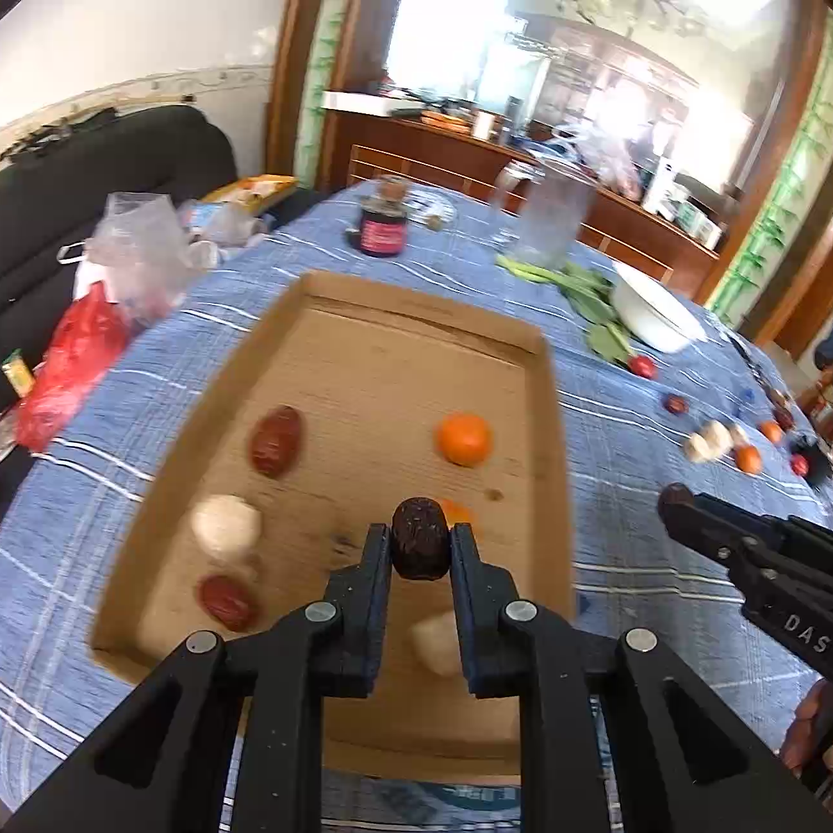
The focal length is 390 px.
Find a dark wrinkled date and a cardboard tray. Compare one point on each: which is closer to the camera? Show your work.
Dark wrinkled date: pixel (420, 539), depth ≈ 11.1 cm
Cardboard tray: pixel (541, 411), depth ≈ 27.2 cm
Depths: 11.1 < 27.2
Answer: dark wrinkled date
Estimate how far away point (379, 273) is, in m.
0.363
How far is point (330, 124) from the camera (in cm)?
93.4
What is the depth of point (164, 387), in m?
0.224
